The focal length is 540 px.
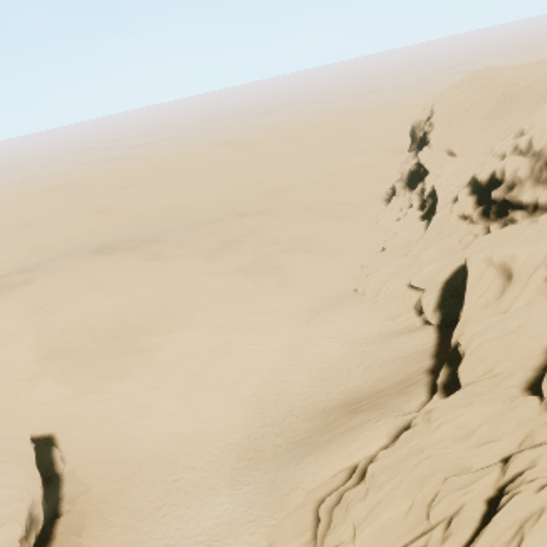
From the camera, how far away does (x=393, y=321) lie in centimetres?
4452

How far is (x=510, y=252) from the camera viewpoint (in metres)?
31.9

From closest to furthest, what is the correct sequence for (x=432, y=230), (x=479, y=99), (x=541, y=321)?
(x=541, y=321) → (x=432, y=230) → (x=479, y=99)

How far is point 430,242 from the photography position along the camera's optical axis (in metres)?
48.1

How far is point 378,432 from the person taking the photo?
29.3 meters

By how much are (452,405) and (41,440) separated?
23490mm

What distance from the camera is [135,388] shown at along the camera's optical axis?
35.9 meters

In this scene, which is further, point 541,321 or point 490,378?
point 541,321

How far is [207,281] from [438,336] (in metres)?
20.4

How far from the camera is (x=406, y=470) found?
2130 centimetres

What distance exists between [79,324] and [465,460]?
3045 cm

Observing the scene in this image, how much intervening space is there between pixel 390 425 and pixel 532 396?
865 centimetres

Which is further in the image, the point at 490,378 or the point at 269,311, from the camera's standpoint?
the point at 269,311

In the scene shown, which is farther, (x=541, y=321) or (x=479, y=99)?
(x=479, y=99)

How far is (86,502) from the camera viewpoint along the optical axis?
93.5ft

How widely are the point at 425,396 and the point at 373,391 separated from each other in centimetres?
382

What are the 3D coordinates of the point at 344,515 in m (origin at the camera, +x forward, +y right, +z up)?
(21.48, 2.53, -9.36)

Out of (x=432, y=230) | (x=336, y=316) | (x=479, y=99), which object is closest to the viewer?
(x=336, y=316)

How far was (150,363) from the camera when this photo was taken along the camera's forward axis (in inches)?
1503

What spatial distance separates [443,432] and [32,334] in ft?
102

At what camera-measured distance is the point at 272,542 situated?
25.3m

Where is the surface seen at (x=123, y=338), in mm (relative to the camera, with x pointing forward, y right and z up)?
(40118, -11785, -5049)

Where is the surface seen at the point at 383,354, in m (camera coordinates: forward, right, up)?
(39.16, 7.19, -5.69)
